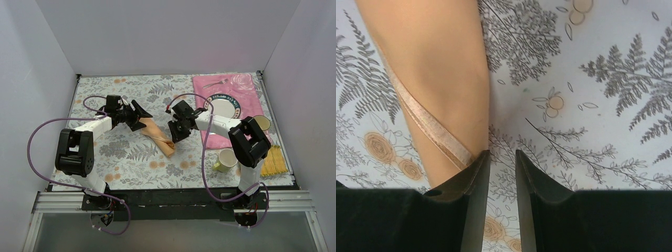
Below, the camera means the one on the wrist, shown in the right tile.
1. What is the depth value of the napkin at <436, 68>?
~13.2 cm
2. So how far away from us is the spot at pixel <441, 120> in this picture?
~14.1 cm
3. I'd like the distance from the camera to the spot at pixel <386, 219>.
~3.1 cm
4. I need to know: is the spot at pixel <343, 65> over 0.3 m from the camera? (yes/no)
no
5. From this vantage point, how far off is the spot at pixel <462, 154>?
~15.0 cm
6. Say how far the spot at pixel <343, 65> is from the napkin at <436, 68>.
~11.6 cm
